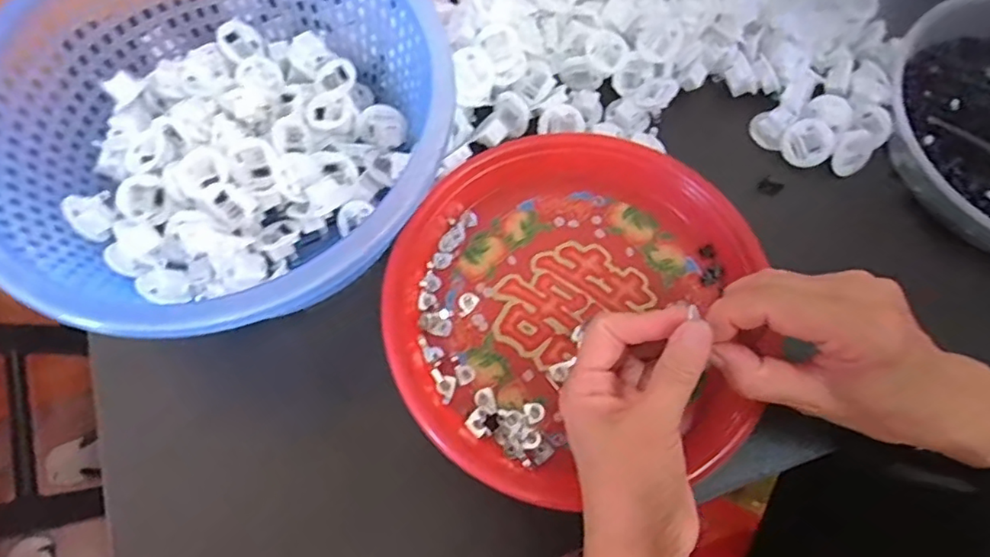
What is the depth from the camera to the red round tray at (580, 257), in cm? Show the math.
Edge pixels: (387, 265), (768, 265)
Real size across the view ≈ 24.6 cm
Size in the image = 768 - 387 = 381 px
Focal length ≈ 590 px
Depth = focal length * real size / size in the image = 590 * 24.6 / 381 = 38.1 cm
